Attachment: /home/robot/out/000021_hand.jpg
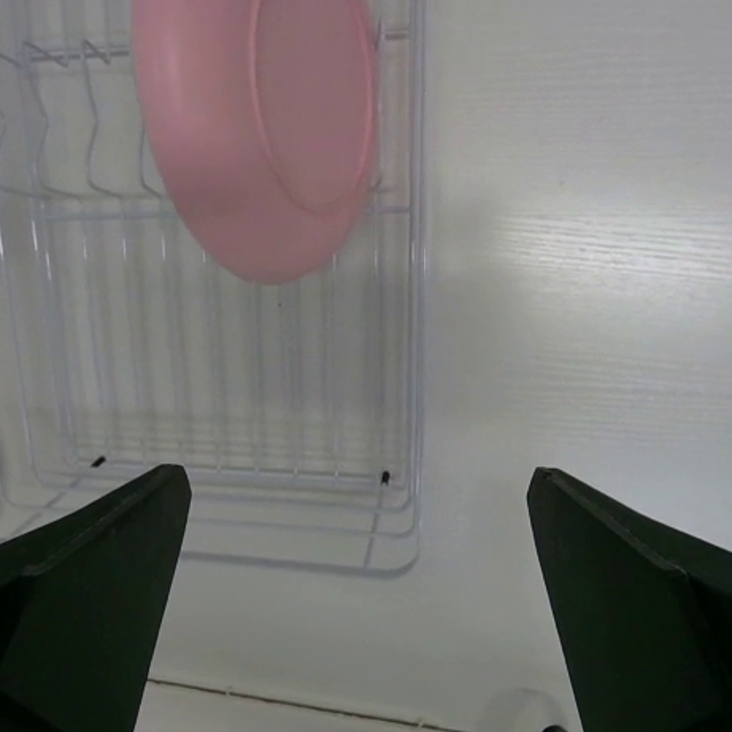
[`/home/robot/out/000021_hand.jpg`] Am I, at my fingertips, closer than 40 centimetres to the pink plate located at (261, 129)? yep
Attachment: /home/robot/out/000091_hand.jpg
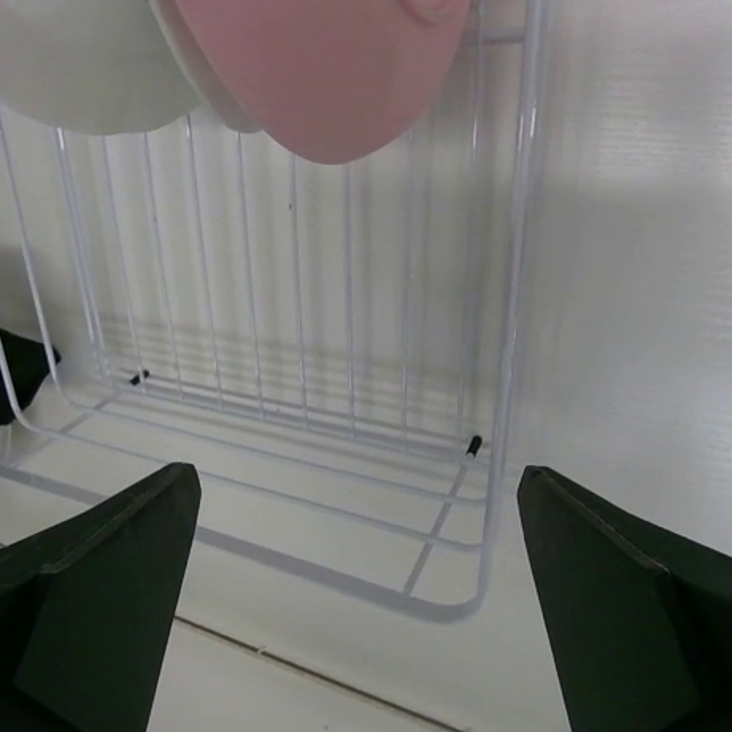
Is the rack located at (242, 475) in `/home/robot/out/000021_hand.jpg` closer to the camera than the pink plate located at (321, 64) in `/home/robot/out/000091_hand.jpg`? nope
